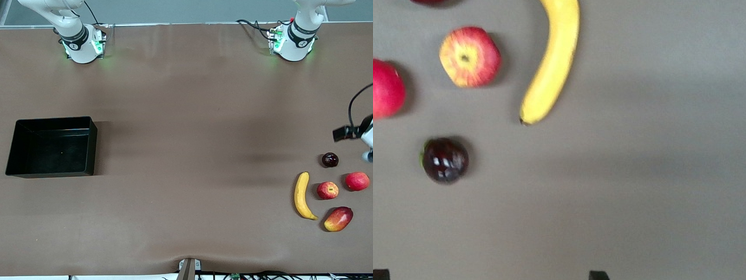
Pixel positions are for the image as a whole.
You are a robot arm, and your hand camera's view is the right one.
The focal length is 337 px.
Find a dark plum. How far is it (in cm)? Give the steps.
Location: (444, 159)
Endpoints: (421, 163), (468, 157)
Apparent size = √((468 - 421)² + (163 - 157)²) = 47 px
Physical size ≈ 5.9 cm
Depth = focal length × physical size / apparent size = 337 × 5.9 / 47 = 42.3 cm
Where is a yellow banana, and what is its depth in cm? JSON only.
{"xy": [554, 35], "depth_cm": 38.7}
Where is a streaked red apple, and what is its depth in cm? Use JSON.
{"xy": [468, 56], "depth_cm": 37.5}
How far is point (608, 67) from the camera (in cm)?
42.6
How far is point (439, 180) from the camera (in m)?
0.432
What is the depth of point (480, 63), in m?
0.376
